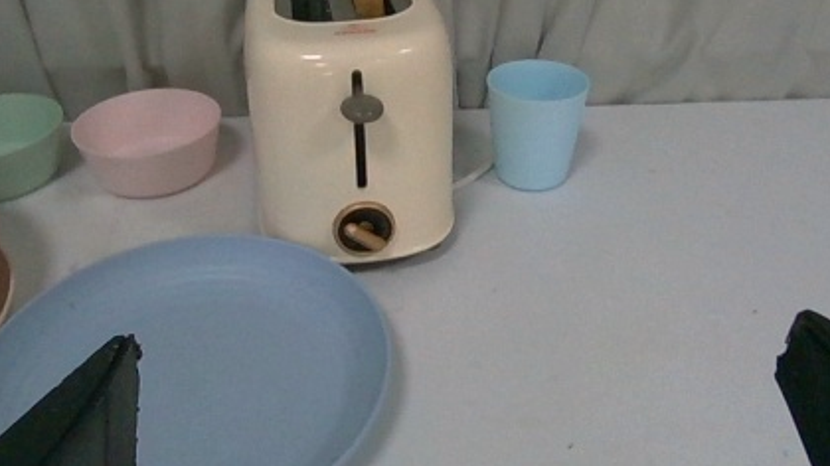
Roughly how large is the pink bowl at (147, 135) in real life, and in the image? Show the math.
True size ≈ 11.2 cm
Edge pixels: (74, 143), (216, 143)
Size in the image = 216 - 74 = 142 px
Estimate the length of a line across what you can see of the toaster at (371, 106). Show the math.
True size ≈ 12.5 cm
Edge pixels: (250, 108), (451, 106)
Size in the image = √((451 - 250)² + (108 - 106)²) = 201 px
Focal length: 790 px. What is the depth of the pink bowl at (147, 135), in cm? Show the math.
Depth = focal length · true size / size in the image = 790 · 11.2 / 142 = 62.3 cm
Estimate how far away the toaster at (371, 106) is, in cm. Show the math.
Depth = focal length · true size / size in the image = 790 · 12.5 / 201 = 49.1 cm
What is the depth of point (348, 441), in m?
0.39
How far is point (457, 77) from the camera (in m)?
0.70
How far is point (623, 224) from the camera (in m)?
0.58
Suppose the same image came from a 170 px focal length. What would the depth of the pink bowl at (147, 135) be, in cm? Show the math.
Depth = focal length · true size / size in the image = 170 · 11.2 / 142 = 13.4 cm
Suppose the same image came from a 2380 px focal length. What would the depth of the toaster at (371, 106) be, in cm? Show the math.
Depth = focal length · true size / size in the image = 2380 · 12.5 / 201 = 148.0 cm
